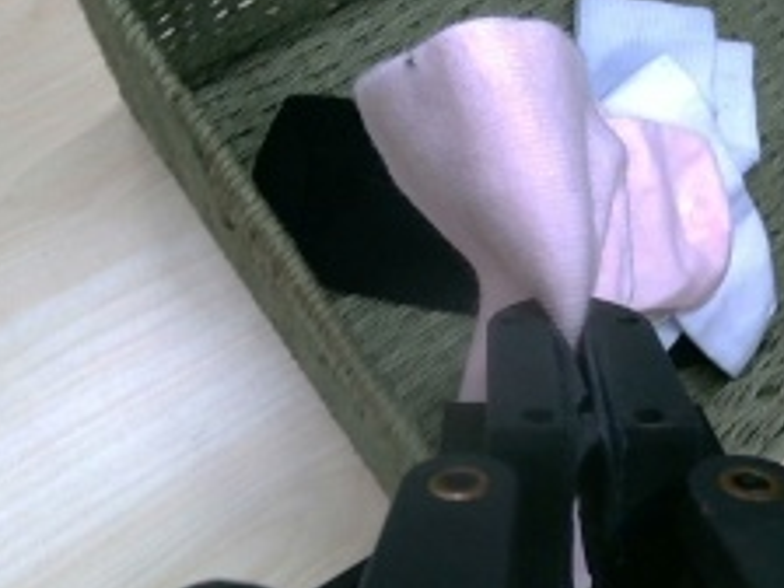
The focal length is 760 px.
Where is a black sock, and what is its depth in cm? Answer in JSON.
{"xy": [351, 211], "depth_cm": 31.6}
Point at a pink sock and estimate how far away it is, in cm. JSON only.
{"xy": [502, 180], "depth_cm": 10.2}
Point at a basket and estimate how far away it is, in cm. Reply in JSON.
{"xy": [278, 1], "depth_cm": 32.0}
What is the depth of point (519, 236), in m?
0.105
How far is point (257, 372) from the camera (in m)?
0.311
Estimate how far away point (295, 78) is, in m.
0.333
